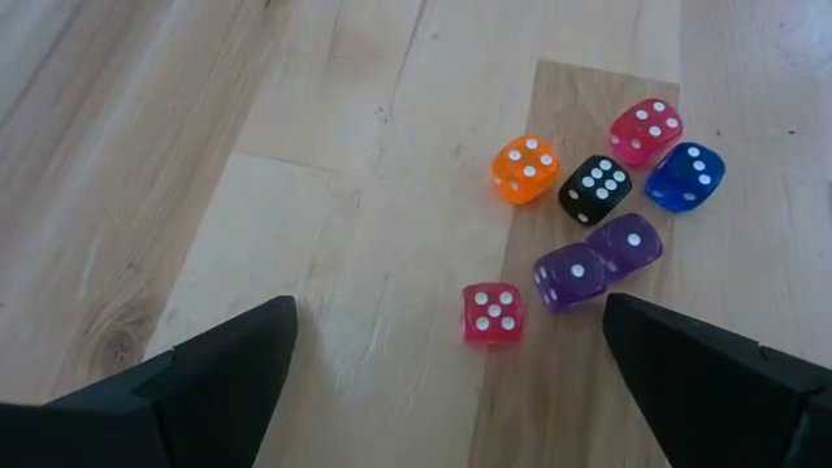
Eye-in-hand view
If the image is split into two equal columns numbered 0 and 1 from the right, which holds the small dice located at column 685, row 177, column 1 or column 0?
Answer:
Column 0
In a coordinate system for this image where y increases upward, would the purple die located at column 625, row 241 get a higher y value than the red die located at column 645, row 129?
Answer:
No
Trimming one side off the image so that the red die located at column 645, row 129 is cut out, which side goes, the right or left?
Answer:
Right
